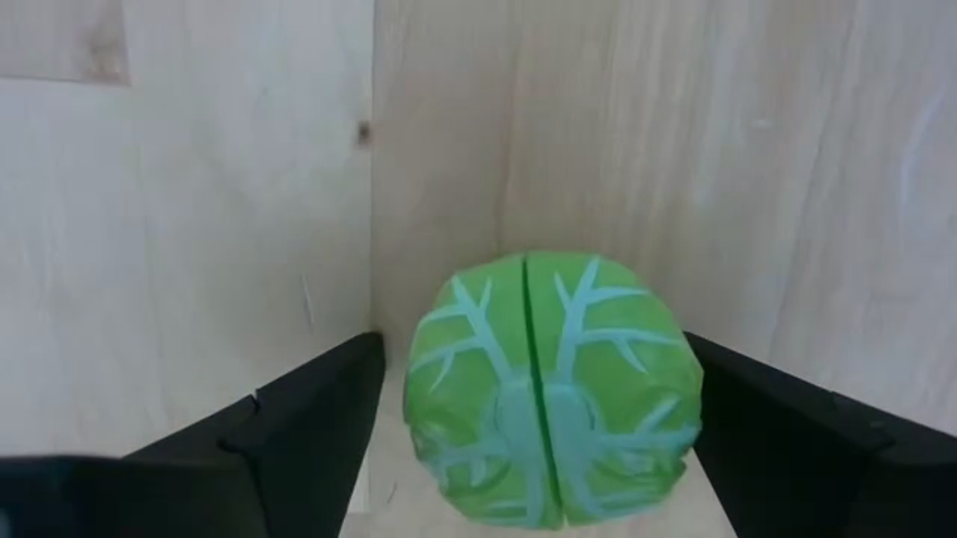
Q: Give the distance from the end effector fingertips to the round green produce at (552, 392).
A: 33 mm from the fingertips.
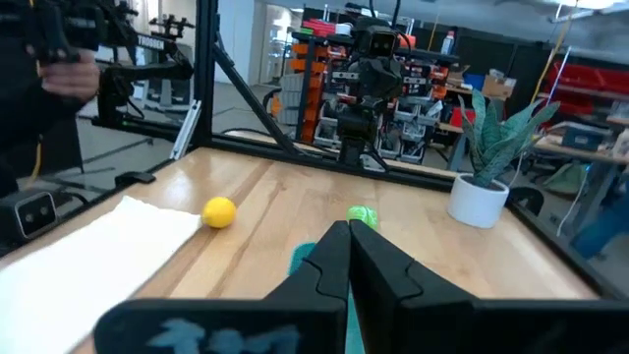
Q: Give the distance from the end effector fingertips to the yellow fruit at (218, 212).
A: 322 mm from the fingertips.
